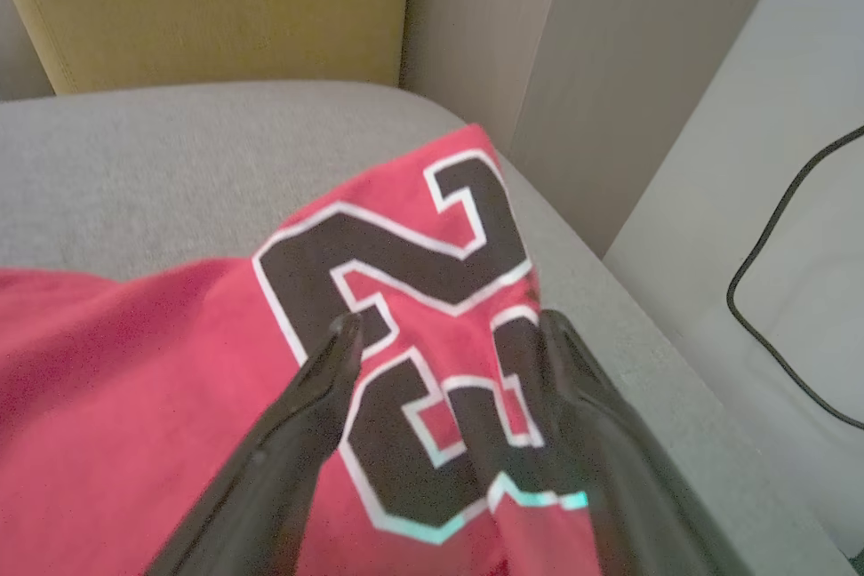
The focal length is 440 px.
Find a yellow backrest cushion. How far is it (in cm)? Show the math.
Pixel: (152, 10)
Endpoints: (20, 14), (403, 14)
Apparent size = 403 − 20 = 383 px
Real size ≈ 28.7 cm
Distance = focal length × real size / apparent size = 440 × 28.7 / 383 = 33.0 cm
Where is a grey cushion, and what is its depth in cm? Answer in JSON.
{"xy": [120, 183], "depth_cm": 19.1}
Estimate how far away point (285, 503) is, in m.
0.067
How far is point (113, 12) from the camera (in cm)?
29.7
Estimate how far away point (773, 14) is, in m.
0.360
